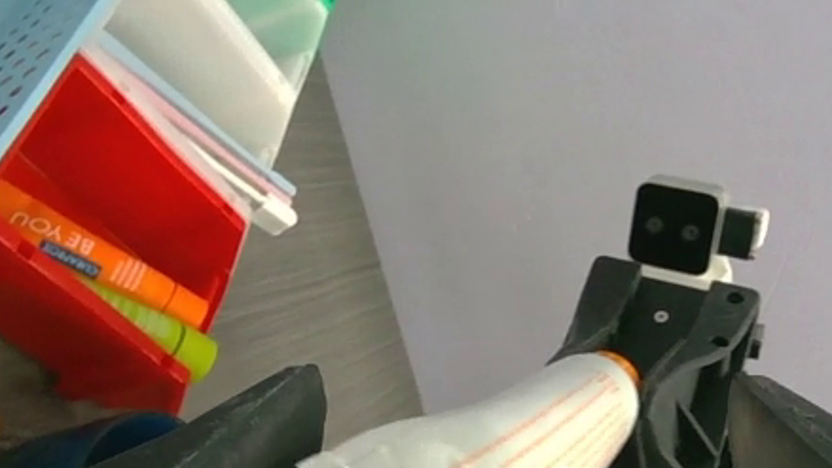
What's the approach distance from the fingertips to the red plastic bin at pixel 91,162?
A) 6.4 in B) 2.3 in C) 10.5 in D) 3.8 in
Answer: C
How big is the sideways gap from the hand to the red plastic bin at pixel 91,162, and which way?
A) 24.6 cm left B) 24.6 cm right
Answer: A
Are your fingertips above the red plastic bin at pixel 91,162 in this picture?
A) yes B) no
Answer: B
